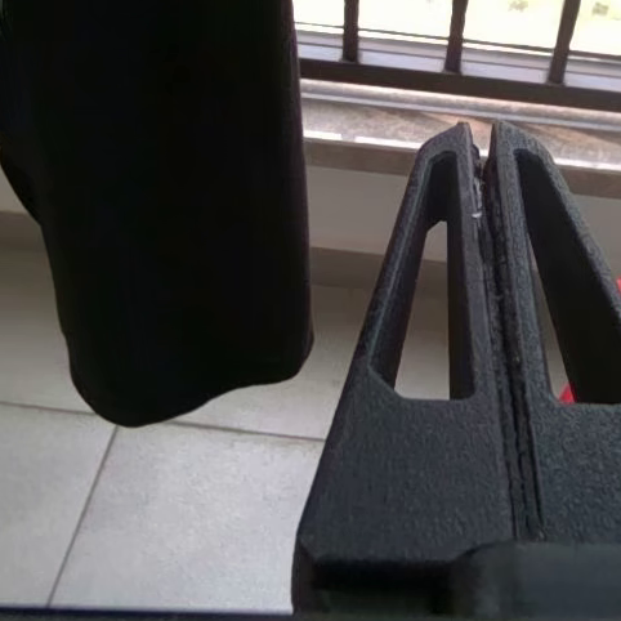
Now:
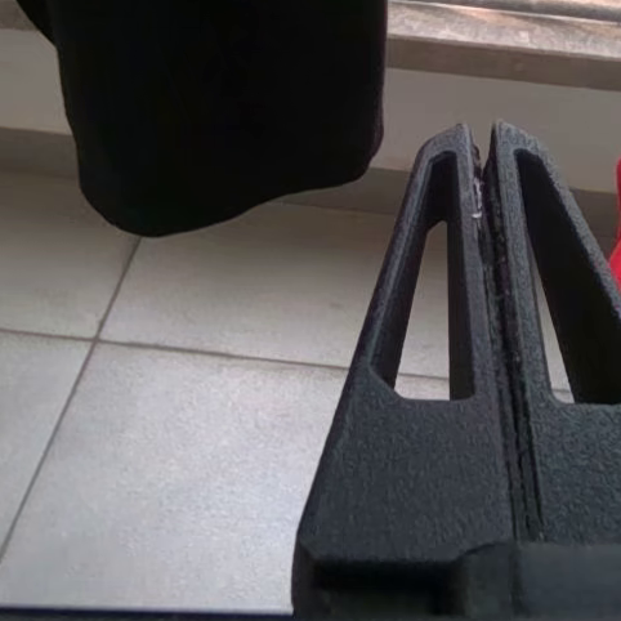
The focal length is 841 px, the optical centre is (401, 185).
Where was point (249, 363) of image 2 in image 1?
[258, 438]
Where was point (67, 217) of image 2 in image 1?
hidden
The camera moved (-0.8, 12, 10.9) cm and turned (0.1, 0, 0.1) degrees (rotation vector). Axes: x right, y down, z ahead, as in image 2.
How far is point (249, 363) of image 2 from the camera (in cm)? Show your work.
In image 1: (258, 438)
Lens distortion: small
Corrected for the turn = (258, 438) rotated by (-0.1, 0, -0.1) degrees = (258, 440)
Shift in y = 440 − 363 = 77 px
Pixels from centre = 440 − 185 = 255 px
Depth = (focal length × move down − pixels from centre × move ahead) ÷ shift = (841 × 12 − 255 × 10.9) ÷ 77 = (10092 − 2779.5) ÷ 77 = 7312.5 ÷ 77 = 95.0 cm
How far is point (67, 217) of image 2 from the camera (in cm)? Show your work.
In image 1: hidden, so can't triangulate
Depth ≈ 107.8 cm
